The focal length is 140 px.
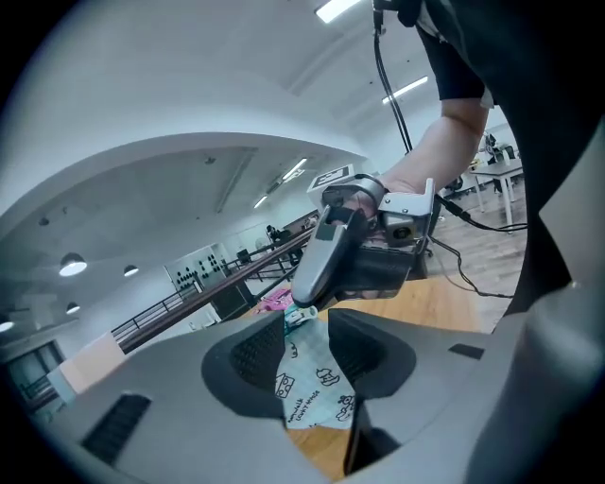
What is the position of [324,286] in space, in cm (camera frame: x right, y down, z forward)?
(1.8, 3.8, 11.7)

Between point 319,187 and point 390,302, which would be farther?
point 390,302

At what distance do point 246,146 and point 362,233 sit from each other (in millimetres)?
1658

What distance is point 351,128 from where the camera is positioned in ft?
11.652

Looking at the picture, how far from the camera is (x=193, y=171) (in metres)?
2.595

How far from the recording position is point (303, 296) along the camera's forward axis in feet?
0.359

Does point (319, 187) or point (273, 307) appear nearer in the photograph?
point (319, 187)

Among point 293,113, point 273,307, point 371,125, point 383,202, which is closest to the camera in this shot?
point 383,202

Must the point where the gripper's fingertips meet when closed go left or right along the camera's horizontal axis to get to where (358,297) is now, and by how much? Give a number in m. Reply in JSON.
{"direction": "right", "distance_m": 0.046}

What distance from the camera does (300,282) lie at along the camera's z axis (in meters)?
0.116

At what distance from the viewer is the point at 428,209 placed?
10.1 cm

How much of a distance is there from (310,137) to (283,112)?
53.5 centimetres

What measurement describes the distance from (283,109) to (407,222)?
8.078ft

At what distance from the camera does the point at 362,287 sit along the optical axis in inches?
4.92

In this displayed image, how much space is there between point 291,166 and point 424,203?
201.57 inches

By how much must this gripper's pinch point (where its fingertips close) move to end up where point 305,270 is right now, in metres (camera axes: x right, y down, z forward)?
(-0.006, -0.029, 0.009)

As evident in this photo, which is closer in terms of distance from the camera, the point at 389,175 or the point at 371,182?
the point at 371,182

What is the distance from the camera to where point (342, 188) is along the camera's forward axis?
14.7cm

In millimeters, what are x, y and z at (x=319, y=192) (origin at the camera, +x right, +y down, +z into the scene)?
(19, -62, 173)

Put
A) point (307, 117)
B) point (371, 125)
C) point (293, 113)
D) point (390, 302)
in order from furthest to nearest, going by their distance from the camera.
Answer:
point (371, 125)
point (307, 117)
point (293, 113)
point (390, 302)

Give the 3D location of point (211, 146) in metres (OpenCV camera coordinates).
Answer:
(-0.831, -0.860, 1.014)

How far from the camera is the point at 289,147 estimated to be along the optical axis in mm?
1737

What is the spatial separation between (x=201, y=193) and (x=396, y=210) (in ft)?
15.795

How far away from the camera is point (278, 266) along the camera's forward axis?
2999mm

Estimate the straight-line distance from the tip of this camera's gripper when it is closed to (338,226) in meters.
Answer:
0.072

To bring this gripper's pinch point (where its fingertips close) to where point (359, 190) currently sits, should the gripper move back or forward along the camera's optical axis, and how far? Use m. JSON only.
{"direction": "forward", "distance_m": 0.028}

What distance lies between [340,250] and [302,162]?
4.850 m
